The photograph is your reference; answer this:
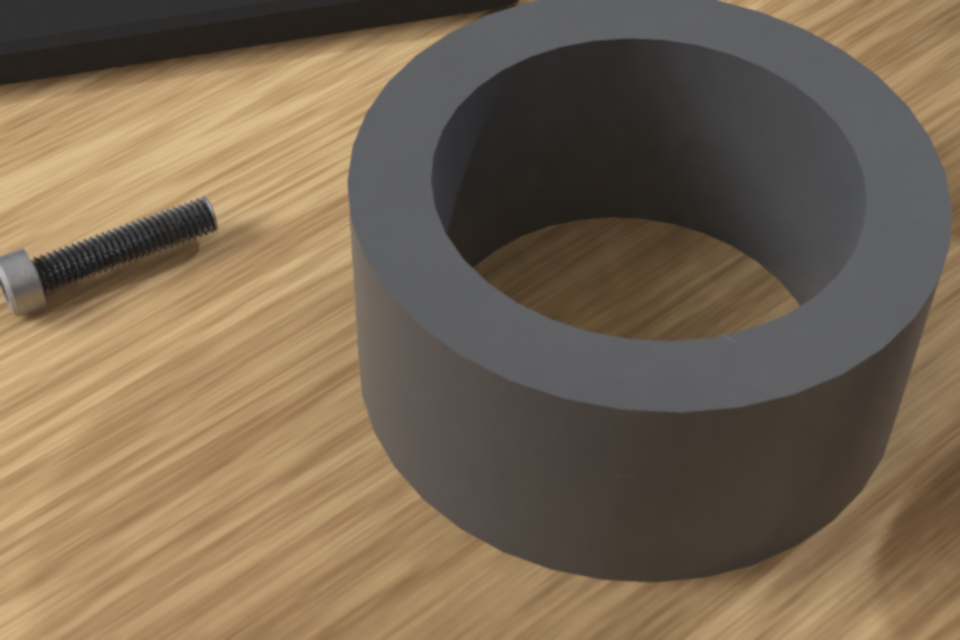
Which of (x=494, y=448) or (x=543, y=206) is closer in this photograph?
(x=494, y=448)

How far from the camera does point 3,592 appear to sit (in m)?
0.298

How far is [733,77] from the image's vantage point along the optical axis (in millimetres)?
326

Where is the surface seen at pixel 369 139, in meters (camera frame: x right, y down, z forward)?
(-0.020, -0.032, 0.305)

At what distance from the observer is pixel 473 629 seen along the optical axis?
0.965ft

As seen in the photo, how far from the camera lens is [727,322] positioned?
34.2cm

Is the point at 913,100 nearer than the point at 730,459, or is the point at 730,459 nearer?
the point at 730,459

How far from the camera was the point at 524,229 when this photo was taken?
35.6 cm

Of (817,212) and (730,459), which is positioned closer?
(730,459)

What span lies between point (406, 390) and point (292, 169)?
9.2 centimetres

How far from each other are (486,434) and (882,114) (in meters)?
0.096

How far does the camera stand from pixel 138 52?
0.387 metres

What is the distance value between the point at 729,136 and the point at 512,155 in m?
0.043

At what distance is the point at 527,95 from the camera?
0.328 meters

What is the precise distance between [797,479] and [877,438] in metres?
0.023

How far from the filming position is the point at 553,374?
0.270 m

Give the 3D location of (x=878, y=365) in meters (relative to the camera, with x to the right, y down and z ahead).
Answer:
(0.065, 0.007, 0.278)
